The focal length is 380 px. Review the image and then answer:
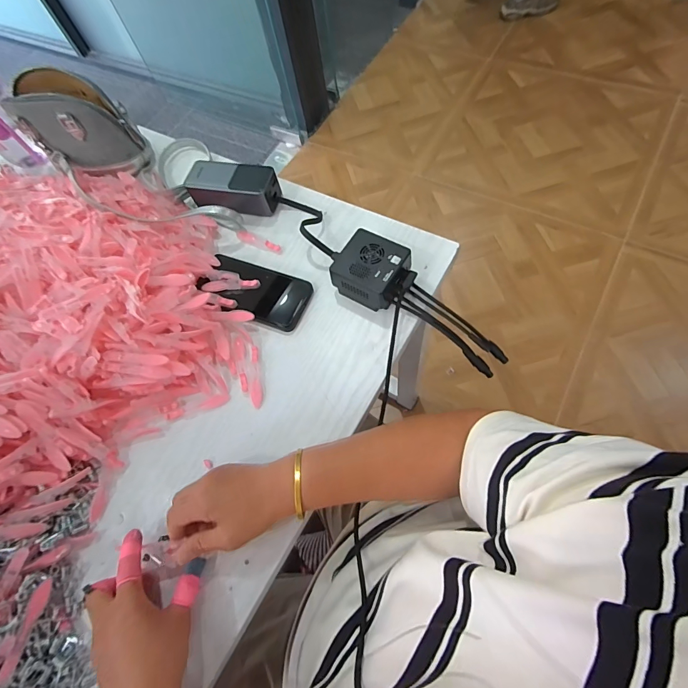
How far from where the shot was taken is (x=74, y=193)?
0.58 m

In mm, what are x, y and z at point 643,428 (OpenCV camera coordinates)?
(850, 240, 1072)

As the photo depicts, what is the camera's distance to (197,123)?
2038 mm

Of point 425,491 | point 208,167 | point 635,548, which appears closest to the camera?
point 635,548

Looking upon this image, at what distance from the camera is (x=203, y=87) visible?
2139 millimetres

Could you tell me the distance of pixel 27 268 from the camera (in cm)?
51.3

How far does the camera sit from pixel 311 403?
442 millimetres

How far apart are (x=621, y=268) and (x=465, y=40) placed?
1465 mm

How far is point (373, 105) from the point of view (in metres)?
1.83

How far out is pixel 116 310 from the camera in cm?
46.8

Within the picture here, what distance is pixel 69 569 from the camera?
38.9cm

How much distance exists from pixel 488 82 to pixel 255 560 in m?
2.17

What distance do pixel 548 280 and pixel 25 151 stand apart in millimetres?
1428

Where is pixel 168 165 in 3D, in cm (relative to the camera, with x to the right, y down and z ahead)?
(-29.6, -30.1, 63.7)

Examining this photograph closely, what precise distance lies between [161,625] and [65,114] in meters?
0.67

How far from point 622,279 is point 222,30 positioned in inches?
84.41

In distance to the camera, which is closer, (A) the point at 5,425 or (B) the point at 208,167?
(A) the point at 5,425

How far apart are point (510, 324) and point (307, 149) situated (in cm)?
118.5

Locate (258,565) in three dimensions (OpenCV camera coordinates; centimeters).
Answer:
(-8.6, 22.2, 37.9)

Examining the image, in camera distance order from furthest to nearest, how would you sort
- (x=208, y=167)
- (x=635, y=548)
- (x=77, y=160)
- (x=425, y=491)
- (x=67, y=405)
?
(x=77, y=160) > (x=208, y=167) > (x=67, y=405) > (x=425, y=491) > (x=635, y=548)

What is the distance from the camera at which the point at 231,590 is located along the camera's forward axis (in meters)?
0.37

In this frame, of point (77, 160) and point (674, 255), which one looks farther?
point (674, 255)

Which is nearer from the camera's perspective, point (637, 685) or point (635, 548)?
point (637, 685)
